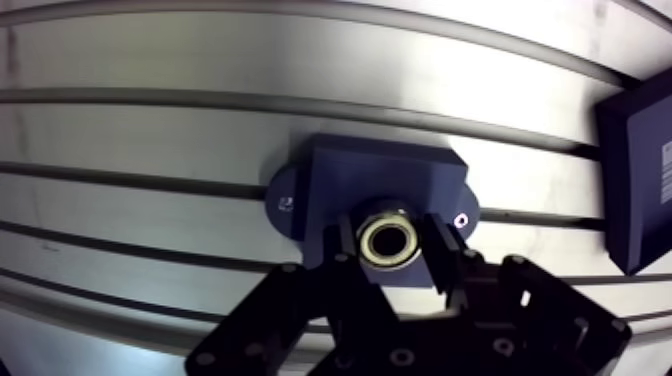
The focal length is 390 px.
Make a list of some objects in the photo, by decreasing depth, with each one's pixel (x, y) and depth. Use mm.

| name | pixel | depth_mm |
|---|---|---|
| dark blue plastic block | [336, 175] | 177 |
| dark blue plastic block | [634, 127] | 157 |

